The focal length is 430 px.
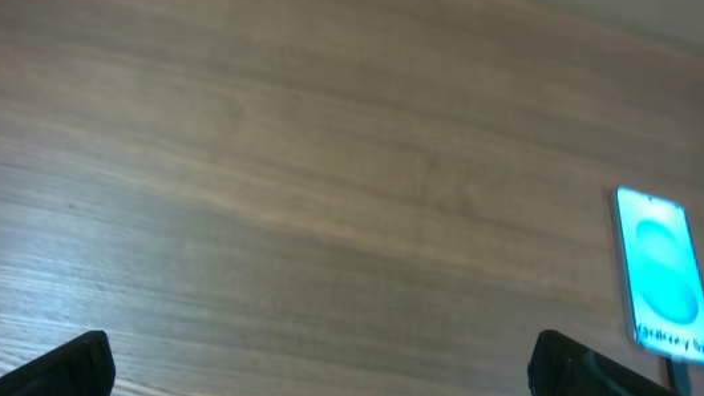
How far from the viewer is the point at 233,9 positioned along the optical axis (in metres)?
0.418

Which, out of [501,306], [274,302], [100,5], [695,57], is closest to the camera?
[274,302]

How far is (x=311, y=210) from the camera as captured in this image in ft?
1.079

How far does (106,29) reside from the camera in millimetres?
368

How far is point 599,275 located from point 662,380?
0.276ft

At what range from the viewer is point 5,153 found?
29.1 centimetres

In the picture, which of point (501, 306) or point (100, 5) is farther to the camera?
point (100, 5)

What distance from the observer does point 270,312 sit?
283mm

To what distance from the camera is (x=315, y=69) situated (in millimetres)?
403

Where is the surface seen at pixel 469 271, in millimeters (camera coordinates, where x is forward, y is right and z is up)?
(337, 90, -57)

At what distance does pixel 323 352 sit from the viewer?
0.917 ft

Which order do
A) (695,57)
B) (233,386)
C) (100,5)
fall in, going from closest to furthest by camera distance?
1. (233,386)
2. (100,5)
3. (695,57)

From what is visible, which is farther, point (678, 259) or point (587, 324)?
point (678, 259)

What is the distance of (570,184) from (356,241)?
219 mm

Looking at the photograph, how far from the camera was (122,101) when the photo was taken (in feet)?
1.101

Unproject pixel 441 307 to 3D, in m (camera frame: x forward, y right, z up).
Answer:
(0.316, 0.065, -0.080)

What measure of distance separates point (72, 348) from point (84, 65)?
346mm

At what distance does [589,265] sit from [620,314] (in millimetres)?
43

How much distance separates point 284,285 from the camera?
0.969ft

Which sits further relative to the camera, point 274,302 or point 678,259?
point 678,259

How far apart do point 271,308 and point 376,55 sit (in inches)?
10.79

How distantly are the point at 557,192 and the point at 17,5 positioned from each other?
1.661 ft

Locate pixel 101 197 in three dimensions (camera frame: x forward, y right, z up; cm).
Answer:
(29.3, -17.7, 0.0)
